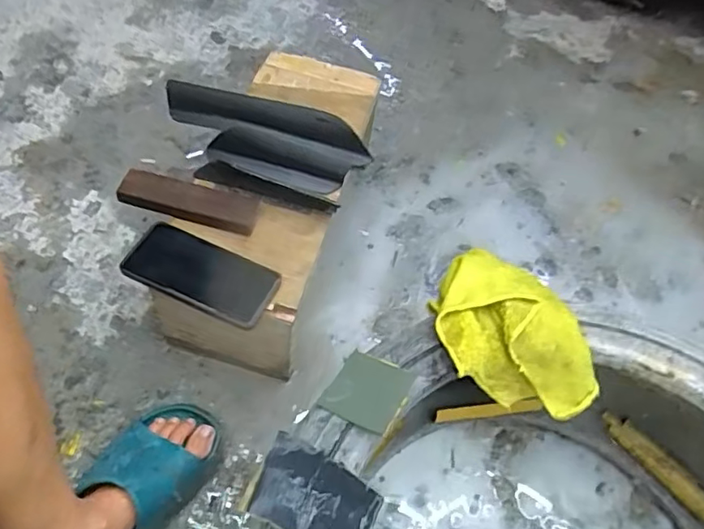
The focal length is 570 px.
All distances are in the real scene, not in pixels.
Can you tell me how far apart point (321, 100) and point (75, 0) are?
72.6 centimetres

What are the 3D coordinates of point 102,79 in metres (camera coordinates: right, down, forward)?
(-0.461, -0.341, 1.056)

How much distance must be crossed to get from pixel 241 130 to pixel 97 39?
1.925ft

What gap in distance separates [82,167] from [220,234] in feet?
1.36

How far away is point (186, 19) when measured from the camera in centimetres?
117.7

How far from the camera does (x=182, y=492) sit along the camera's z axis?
63.6 cm

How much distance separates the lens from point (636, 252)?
0.93 m

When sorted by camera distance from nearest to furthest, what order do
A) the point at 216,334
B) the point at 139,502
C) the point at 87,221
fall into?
the point at 139,502
the point at 216,334
the point at 87,221

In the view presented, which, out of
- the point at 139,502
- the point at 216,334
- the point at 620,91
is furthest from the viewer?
the point at 620,91

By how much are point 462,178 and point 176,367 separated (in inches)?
22.16

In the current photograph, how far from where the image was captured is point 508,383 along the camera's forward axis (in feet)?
1.96

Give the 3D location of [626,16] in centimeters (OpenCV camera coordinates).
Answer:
(61.4, -55.4, 127.8)

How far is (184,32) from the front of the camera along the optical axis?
114.6cm

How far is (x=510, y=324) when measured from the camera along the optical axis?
0.55 metres

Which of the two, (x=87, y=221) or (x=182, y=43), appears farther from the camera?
(x=182, y=43)

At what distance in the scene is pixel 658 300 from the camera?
881 millimetres

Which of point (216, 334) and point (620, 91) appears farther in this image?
point (620, 91)

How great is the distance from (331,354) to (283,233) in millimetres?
214

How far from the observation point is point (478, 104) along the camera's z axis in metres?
1.09

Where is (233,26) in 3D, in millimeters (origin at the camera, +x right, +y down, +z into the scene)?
(-243, -490, 1177)

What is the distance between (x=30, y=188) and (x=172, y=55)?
0.39m

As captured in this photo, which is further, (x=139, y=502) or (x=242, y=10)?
(x=242, y=10)

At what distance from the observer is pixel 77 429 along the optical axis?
713 millimetres
